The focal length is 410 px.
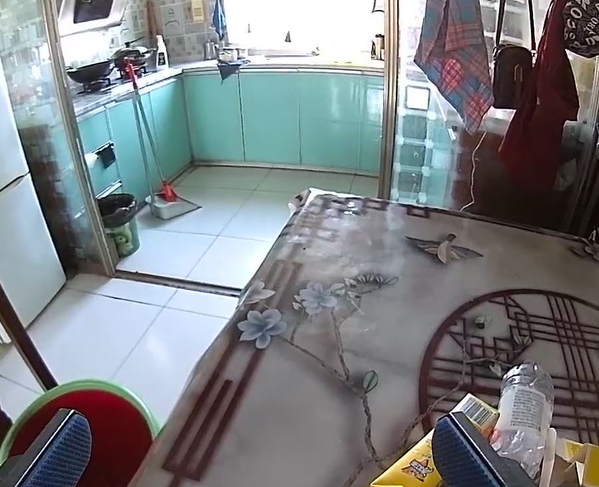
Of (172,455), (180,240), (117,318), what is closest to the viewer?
(172,455)

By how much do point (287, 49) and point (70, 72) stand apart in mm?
1500

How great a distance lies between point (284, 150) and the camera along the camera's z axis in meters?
2.787

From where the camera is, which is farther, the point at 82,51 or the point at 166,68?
the point at 166,68

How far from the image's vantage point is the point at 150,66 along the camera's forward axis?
2.575m

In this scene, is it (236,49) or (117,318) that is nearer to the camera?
(117,318)

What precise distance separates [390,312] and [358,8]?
272.7cm

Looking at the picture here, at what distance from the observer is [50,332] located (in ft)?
4.875

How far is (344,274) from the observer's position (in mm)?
578

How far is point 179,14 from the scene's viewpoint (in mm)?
2866

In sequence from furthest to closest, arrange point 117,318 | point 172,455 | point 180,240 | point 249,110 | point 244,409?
point 249,110
point 180,240
point 117,318
point 244,409
point 172,455

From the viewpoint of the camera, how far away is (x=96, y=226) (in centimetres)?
172.0

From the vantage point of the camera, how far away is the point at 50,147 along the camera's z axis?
5.066ft

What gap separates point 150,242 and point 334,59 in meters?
1.694

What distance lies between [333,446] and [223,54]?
2788mm

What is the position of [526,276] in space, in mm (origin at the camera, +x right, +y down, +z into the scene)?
(360, 42, 576)

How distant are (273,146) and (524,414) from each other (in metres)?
2.639

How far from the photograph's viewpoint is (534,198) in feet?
3.713

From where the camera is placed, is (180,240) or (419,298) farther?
(180,240)

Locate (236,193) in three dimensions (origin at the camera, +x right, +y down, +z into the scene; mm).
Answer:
(-393, -317, 2538)

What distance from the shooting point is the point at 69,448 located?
0.086 meters

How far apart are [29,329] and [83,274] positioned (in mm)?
419

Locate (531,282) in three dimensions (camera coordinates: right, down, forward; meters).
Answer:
(0.363, 0.051, 0.563)
